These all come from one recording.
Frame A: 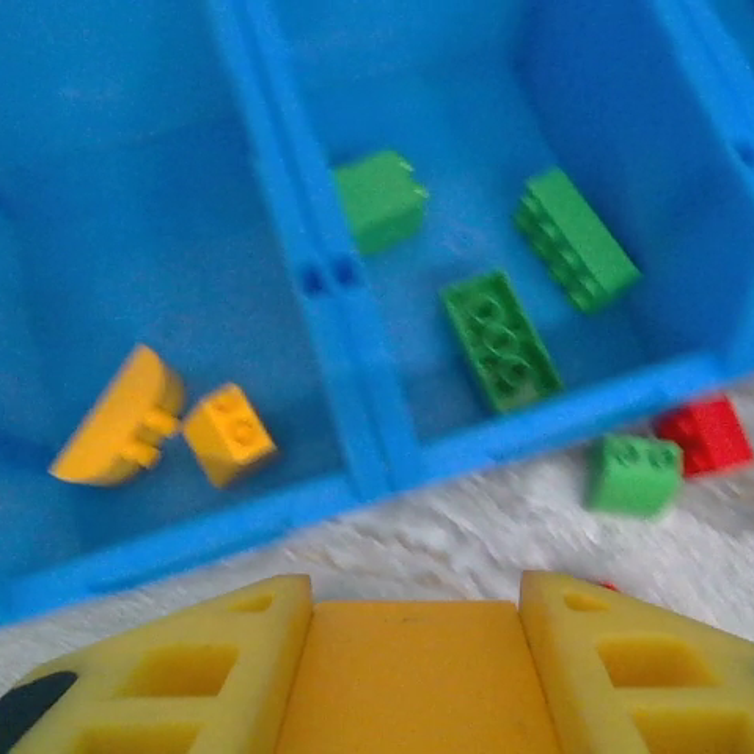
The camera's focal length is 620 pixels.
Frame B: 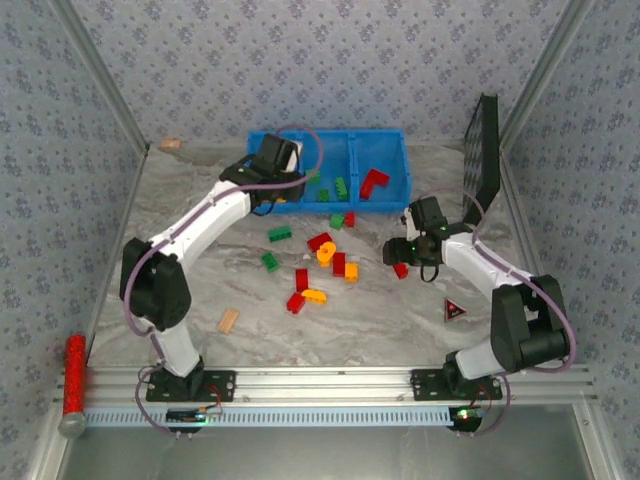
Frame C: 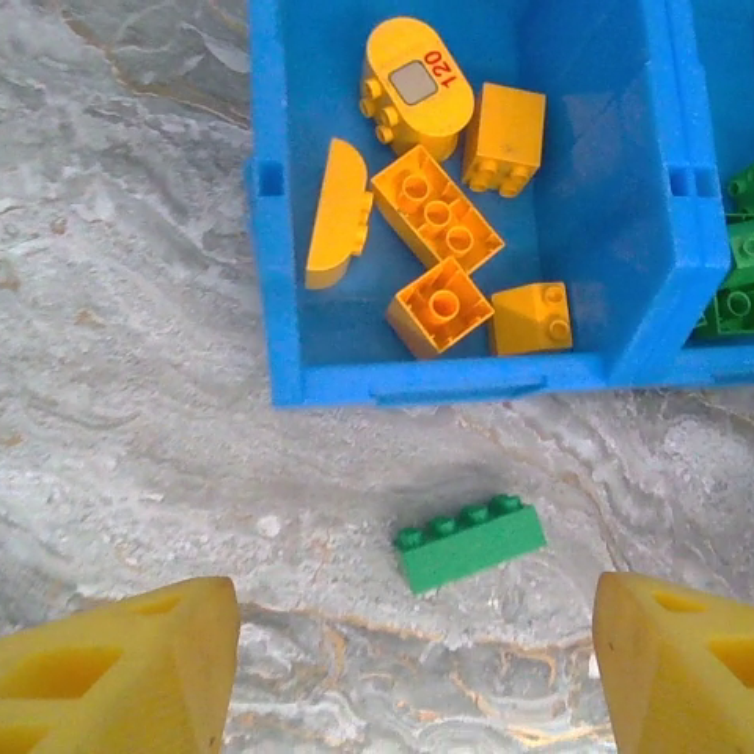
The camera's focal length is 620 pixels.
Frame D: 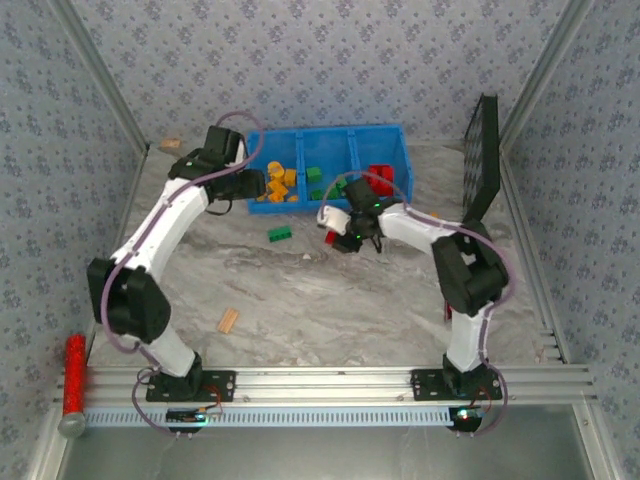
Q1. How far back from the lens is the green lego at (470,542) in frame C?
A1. Looking through the camera, the green lego at (470,542) in frame C is about 0.269 m away.

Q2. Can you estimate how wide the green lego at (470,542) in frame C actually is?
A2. A grasp on the green lego at (470,542) in frame C requires a jaw opening of about 0.028 m.

